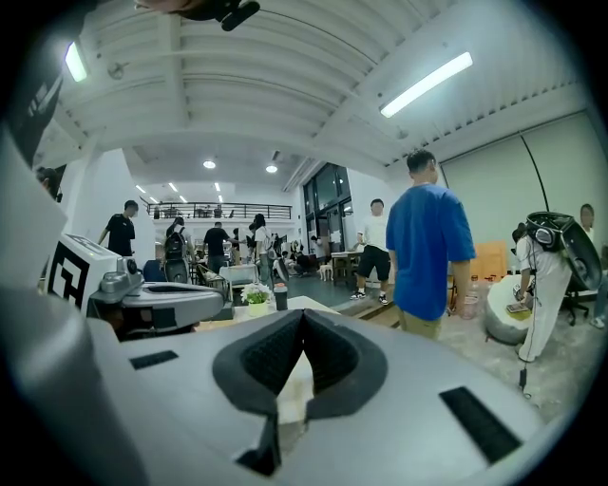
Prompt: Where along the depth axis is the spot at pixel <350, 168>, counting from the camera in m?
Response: 2.49

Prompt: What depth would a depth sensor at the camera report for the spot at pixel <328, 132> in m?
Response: 1.73

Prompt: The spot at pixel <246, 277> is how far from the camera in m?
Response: 2.15

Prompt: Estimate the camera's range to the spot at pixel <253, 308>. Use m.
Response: 0.78

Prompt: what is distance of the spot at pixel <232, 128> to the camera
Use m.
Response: 1.45

